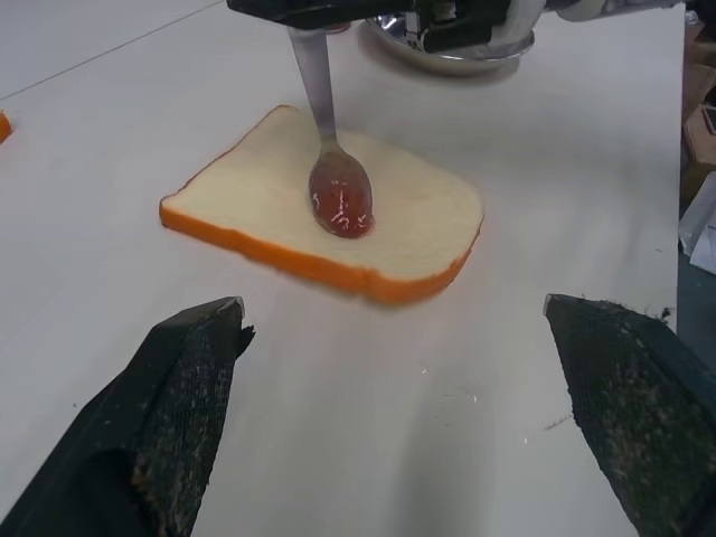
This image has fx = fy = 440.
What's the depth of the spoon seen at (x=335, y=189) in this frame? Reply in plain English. The spoon seen at (x=335, y=189) is at a depth of 20.8 centimetres.
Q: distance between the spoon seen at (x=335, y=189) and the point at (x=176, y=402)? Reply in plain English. The vector from the spoon seen at (x=335, y=189) to the point at (x=176, y=402) has a length of 15.4 centimetres.
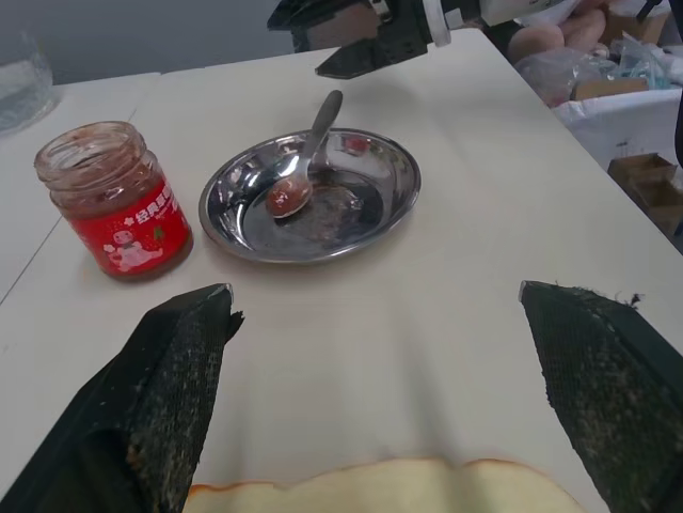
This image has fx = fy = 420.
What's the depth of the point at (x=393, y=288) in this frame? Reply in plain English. The point at (x=393, y=288) is at a depth of 23.5 centimetres.
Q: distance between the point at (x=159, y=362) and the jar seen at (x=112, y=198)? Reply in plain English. The vector from the point at (x=159, y=362) to the jar seen at (x=112, y=198) has a length of 18.7 centimetres.
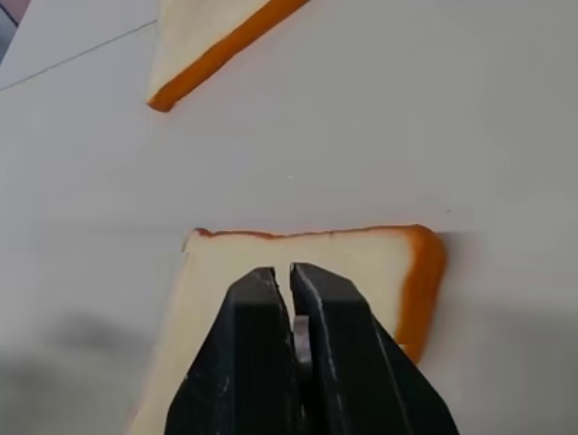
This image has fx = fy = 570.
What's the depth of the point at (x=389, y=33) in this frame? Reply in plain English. The point at (x=389, y=33) is at a depth of 22.1 centimetres.
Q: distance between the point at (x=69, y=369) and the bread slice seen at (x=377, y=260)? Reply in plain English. The vector from the point at (x=69, y=369) to the bread slice seen at (x=377, y=260) has a length of 18.8 centimetres.
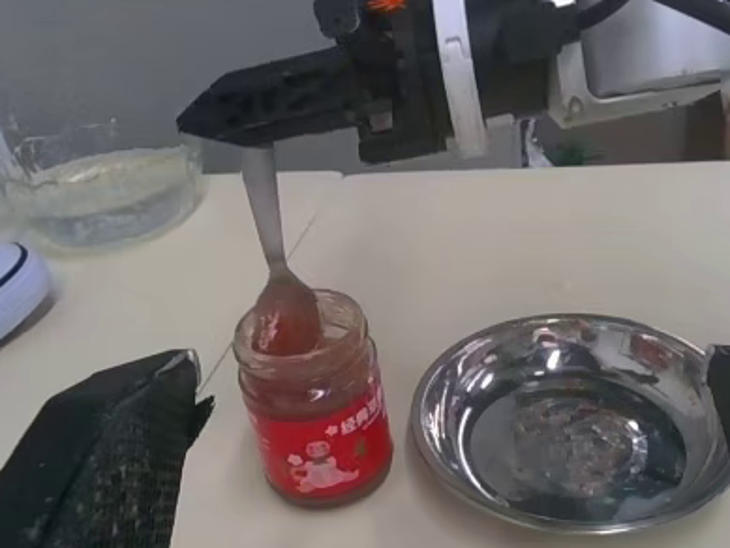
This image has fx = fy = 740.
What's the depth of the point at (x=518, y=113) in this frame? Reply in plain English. The point at (x=518, y=113) is at a depth of 25.3 centimetres.
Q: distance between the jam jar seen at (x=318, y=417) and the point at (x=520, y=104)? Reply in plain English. The vector from the jam jar seen at (x=318, y=417) to the point at (x=520, y=104) has a length of 14.0 centimetres.
